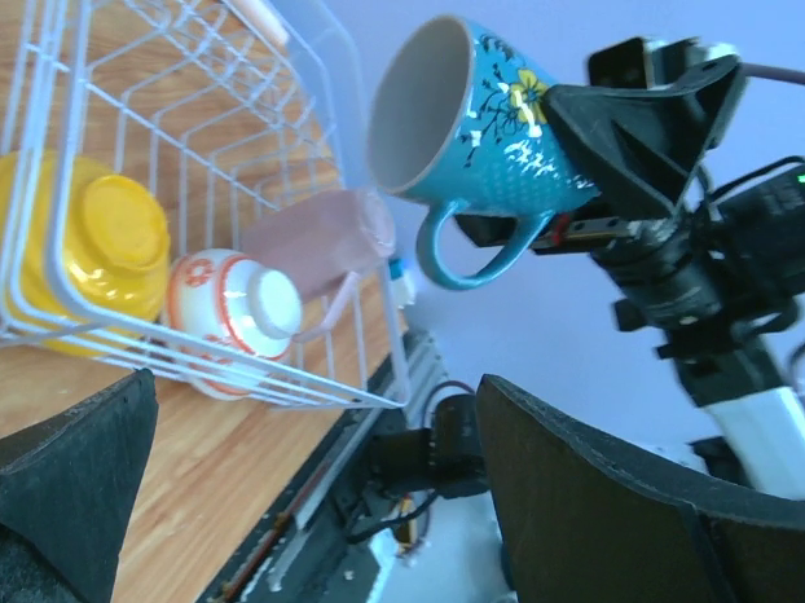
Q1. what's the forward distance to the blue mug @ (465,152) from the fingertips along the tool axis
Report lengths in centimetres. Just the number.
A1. 12.1

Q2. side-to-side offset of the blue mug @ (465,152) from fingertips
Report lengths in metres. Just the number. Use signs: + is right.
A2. +0.062

